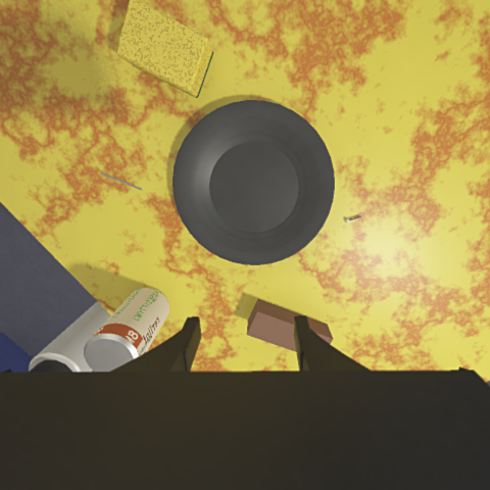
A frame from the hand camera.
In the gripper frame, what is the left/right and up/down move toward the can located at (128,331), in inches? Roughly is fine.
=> left: 6, down: 5
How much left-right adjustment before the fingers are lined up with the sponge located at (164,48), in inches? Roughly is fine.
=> left: 4
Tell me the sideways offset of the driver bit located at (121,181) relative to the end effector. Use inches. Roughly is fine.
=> left: 7
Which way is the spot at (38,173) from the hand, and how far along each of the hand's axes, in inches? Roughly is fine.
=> left: 12, up: 2, forward: 10
